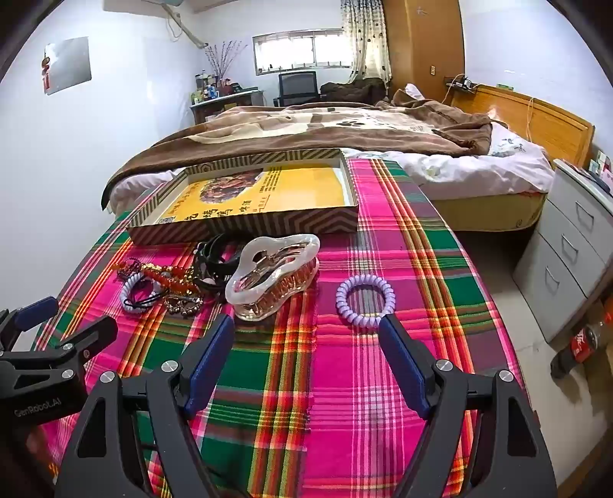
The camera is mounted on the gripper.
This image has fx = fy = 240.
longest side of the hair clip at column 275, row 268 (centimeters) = 9.1
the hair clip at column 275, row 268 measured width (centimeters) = 5.7
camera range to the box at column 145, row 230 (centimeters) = 27.0
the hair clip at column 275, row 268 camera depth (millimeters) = 192
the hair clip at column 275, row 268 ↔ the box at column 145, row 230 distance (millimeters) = 214
